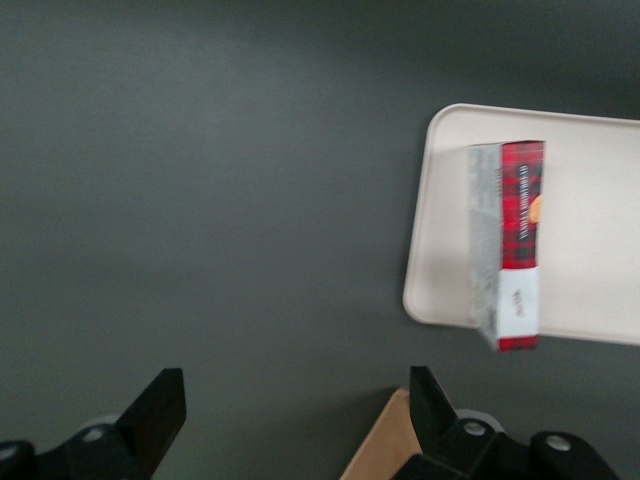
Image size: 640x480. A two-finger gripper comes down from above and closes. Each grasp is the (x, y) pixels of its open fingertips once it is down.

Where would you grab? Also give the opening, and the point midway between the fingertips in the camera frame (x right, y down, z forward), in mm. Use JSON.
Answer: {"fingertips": [[466, 256], [545, 247]], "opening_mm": 77, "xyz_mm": [181, 7, 382]}

